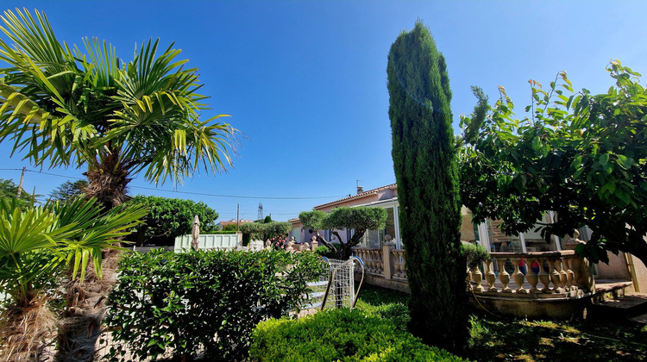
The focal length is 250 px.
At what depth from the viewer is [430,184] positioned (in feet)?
14.3

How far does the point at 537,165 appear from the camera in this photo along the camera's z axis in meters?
3.59

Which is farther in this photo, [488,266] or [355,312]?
[488,266]

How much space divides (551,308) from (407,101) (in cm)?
581

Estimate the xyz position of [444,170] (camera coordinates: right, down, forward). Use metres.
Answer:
(2.17, -0.19, 4.42)

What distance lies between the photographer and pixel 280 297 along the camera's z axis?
4008 mm

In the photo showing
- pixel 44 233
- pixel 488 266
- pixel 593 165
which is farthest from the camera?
pixel 488 266

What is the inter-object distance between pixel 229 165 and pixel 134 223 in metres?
1.67

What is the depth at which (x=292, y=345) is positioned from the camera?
7.69 feet

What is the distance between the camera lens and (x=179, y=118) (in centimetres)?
360

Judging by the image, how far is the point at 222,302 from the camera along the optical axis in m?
3.61

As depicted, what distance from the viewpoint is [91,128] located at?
2949 mm

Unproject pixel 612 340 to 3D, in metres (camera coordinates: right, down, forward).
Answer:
(5.36, 2.96, 4.56)

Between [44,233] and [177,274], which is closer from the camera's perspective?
[44,233]

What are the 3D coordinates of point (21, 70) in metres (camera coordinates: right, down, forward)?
(-3.25, -1.19, 2.65)

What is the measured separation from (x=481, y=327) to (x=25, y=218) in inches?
275

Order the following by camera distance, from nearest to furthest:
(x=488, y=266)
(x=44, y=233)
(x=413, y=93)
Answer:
(x=44, y=233), (x=413, y=93), (x=488, y=266)

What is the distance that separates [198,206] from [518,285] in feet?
62.0

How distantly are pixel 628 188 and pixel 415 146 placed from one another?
2.62 metres

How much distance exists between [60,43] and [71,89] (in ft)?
1.88

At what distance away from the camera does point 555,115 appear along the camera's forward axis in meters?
3.67

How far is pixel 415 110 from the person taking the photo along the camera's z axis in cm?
474

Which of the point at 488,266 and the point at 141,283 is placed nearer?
the point at 141,283
